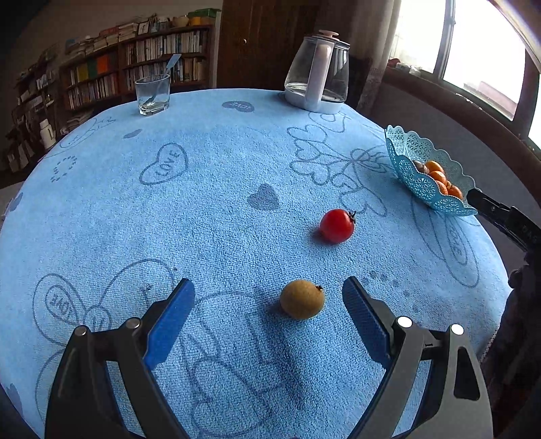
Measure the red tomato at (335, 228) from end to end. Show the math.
Real size ≈ 2.9 cm
Opposite edges: (333, 243), (340, 209)
Size in the image = √((340 − 333)² + (243 − 209)²) = 35 px
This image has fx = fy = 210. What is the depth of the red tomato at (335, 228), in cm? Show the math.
Depth = focal length × real size ÷ size in the image = 210 × 2.9 ÷ 35 = 17.4 cm
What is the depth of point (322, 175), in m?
0.240
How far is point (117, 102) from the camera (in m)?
1.345
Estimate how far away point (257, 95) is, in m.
0.439
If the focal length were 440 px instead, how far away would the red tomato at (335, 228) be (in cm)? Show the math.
Depth = focal length × real size ÷ size in the image = 440 × 2.9 ÷ 35 = 36.5 cm
